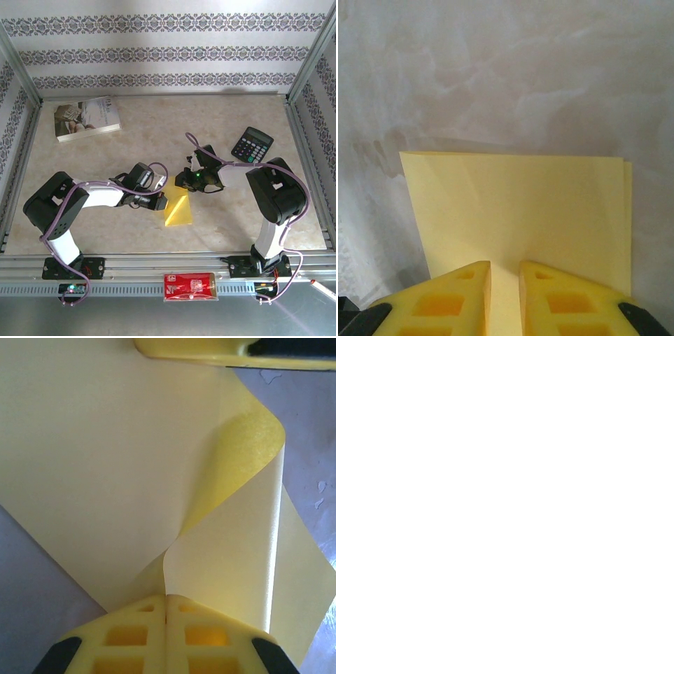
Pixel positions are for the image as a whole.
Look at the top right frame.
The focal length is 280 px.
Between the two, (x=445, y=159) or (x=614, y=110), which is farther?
(x=445, y=159)

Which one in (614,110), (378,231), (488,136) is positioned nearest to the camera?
(614,110)

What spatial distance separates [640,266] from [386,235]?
159mm

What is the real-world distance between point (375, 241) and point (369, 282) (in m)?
0.069

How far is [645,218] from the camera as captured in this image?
0.061m

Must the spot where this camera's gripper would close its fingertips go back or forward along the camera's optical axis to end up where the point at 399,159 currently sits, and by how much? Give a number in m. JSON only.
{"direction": "forward", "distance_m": 0.046}

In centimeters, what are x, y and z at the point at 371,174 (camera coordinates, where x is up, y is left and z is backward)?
(-0.4, 8.4, -17.1)

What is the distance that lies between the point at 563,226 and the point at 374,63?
0.392 ft

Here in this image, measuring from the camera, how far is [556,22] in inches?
2.56

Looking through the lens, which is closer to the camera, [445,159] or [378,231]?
[445,159]

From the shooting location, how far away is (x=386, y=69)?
0.126 m

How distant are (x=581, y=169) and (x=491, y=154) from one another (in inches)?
1.27

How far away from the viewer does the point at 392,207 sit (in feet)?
0.525

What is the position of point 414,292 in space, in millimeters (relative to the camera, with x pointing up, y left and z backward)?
(-31, 23, -68)

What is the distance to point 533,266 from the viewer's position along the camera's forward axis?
3.28 inches

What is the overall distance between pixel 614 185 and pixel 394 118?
0.108 m

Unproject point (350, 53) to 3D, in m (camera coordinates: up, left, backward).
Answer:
(0.063, 0.086, -0.151)

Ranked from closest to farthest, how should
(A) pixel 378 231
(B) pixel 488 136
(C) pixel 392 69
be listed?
1. (B) pixel 488 136
2. (C) pixel 392 69
3. (A) pixel 378 231

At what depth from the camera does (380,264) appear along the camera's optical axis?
0.203 metres

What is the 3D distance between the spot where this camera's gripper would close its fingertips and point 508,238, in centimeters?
1.2

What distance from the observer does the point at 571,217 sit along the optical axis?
74mm

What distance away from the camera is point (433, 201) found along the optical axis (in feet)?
0.396

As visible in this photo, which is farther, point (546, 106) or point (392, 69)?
point (392, 69)

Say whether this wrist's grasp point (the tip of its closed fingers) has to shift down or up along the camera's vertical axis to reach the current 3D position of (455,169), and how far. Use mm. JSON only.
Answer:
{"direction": "up", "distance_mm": 36}

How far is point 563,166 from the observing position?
7.2cm

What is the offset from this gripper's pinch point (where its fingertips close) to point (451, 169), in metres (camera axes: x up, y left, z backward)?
(0.036, 0.021, -0.013)
